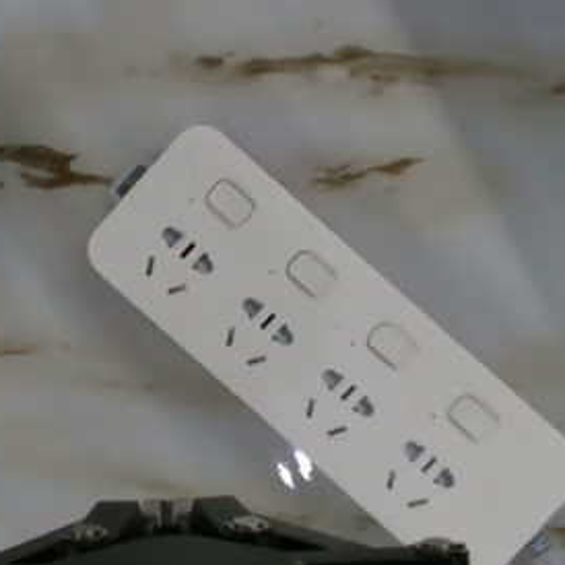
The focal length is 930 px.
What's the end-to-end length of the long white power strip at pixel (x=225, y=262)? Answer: 20.6 cm
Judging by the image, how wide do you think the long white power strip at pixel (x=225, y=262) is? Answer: 7.1 cm
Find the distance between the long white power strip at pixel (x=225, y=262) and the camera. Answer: 36.1 cm
